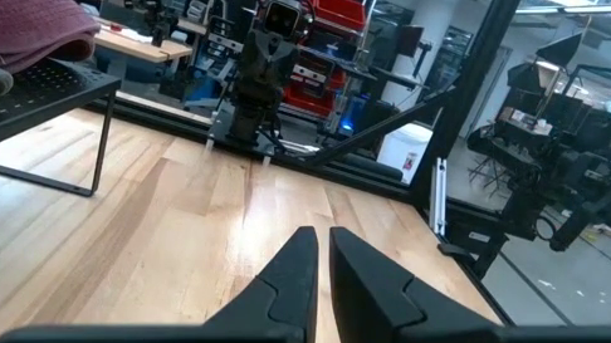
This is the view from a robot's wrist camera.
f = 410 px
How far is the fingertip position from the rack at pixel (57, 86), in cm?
32.5 cm
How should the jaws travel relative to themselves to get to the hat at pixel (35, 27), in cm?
19.6 cm left / 5.8 cm up / 21.8 cm forward
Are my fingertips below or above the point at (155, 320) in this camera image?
above
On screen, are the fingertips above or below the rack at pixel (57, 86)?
below
